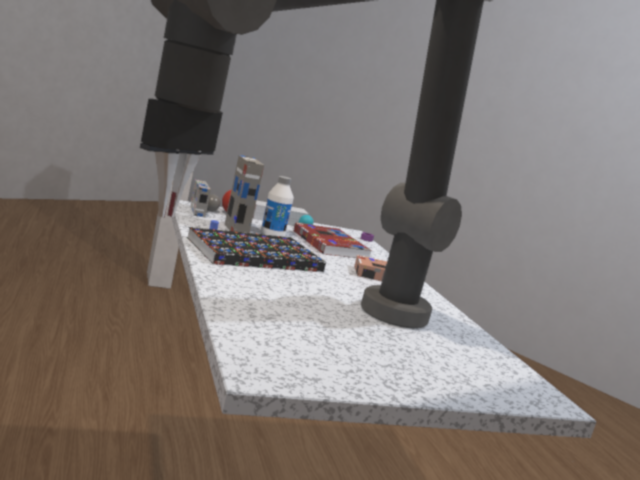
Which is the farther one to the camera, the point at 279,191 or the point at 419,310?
the point at 279,191

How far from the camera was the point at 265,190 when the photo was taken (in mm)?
5115

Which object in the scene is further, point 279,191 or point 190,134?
point 279,191

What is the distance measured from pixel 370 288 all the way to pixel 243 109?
4237 mm

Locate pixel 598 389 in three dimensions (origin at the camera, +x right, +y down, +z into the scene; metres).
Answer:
(1.523, 0.817, 3.594)

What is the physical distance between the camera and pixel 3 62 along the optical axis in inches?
165.53

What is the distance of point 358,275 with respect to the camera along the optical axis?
55.52 inches

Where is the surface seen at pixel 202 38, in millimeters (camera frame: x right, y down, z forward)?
(-122, -209, 681)

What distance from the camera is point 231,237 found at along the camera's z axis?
1.383 m

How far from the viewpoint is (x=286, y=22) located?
193.99 inches

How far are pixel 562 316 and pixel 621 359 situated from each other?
1.225 feet

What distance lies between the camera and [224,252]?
4.139ft

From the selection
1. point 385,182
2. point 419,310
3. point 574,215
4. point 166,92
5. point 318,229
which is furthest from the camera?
point 385,182

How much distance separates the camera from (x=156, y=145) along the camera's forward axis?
0.695m

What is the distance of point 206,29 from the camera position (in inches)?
26.75

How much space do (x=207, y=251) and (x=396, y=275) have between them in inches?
14.86

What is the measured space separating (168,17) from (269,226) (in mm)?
902
